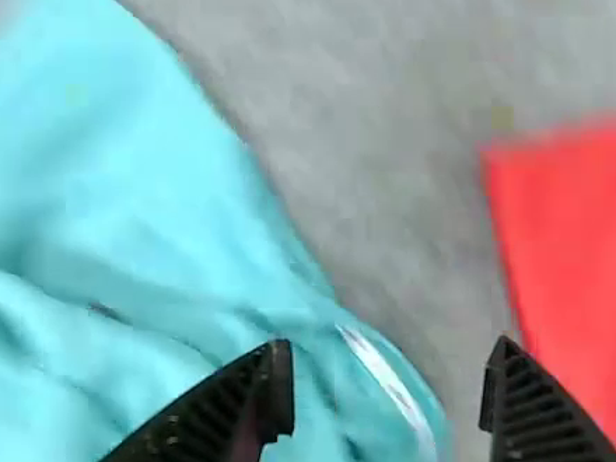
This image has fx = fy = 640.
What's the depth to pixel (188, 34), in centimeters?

29.1 centimeters

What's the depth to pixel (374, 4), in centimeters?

30.6 centimeters

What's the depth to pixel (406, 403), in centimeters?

28.9 centimeters

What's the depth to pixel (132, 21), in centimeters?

28.8 centimeters

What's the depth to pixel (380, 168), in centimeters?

29.9 centimeters

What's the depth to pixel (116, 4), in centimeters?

28.7 centimeters

